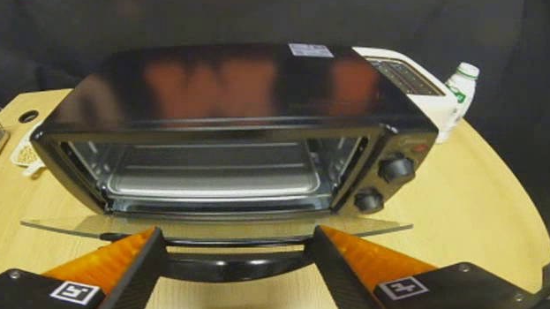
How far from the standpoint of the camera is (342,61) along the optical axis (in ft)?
1.20

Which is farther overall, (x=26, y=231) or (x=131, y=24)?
(x=131, y=24)

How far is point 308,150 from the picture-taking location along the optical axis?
0.41 m

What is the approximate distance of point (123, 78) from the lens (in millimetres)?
299

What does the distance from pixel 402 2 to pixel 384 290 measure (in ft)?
2.62

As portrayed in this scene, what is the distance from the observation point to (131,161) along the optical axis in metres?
0.37

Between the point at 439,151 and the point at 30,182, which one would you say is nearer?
the point at 30,182

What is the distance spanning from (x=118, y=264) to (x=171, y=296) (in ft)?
0.79

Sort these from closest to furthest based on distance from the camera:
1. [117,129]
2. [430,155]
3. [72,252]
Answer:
[117,129], [72,252], [430,155]

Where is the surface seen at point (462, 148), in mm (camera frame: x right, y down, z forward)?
(428, -6, 557)

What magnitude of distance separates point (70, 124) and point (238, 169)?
0.22m

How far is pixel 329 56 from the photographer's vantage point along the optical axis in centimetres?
37.8

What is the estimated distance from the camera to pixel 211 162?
15.08 inches

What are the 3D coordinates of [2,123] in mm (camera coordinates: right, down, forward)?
(-731, -82, 515)

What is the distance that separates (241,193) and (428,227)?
0.990ft

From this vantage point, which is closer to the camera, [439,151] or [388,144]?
[388,144]

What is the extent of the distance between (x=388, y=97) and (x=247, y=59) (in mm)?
182

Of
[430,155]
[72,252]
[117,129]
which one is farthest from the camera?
[430,155]

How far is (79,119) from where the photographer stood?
230mm

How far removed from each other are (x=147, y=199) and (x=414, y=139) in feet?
1.00

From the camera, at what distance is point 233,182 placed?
35.5 centimetres

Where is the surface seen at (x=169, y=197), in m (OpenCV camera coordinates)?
(-0.125, 0.061, 0.328)

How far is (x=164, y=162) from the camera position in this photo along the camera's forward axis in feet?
1.23
